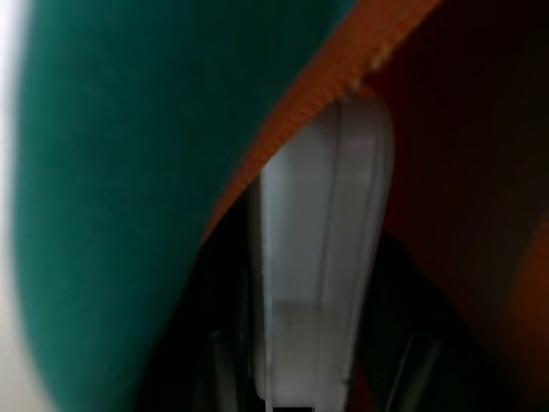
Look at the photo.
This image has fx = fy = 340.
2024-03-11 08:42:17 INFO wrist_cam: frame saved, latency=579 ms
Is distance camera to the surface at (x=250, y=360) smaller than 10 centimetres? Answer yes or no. Yes
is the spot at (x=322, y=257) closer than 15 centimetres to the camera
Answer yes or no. Yes
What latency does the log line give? 579 ms
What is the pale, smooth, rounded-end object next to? The fabric with the orange edge
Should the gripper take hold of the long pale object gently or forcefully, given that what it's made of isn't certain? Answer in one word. Gently
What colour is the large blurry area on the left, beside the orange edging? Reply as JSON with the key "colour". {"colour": "teal"}
